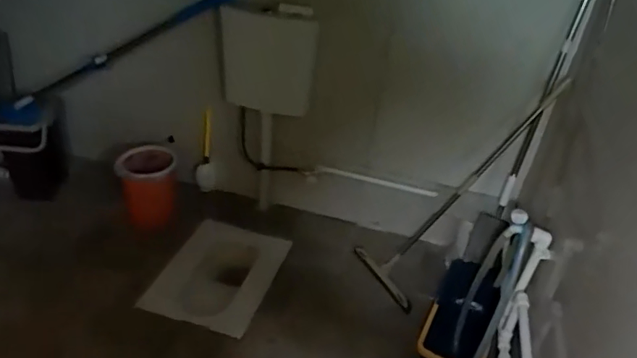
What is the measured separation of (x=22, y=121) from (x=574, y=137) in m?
1.999

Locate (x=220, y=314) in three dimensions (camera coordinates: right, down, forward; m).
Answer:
(-0.326, 0.450, 1.715)

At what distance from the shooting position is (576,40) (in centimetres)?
159.1

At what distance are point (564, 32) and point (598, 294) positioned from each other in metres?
0.806

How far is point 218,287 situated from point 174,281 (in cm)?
17.7

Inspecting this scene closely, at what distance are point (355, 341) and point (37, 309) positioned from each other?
112.3 cm

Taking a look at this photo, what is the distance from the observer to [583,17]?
155.0 cm

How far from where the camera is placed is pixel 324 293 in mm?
1821

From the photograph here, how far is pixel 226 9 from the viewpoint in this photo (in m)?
1.675

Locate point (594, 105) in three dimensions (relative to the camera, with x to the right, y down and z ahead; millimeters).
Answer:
(875, -234, 1631)

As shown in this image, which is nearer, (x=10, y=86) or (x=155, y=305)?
(x=155, y=305)

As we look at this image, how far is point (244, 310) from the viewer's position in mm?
1750

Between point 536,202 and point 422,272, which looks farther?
point 422,272

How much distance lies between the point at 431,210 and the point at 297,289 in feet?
2.114

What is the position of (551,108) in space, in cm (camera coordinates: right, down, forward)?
(76.4, -23.2, 168.6)

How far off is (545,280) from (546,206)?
432 mm

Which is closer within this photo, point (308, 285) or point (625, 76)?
point (625, 76)

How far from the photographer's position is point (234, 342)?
1.634 metres

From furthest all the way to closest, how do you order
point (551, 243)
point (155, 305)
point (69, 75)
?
point (69, 75)
point (155, 305)
point (551, 243)

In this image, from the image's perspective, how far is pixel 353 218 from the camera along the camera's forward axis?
2.148 metres

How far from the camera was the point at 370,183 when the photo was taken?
201.4 cm

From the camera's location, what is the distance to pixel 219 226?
2020 mm

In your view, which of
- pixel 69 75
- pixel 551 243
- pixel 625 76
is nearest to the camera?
pixel 551 243
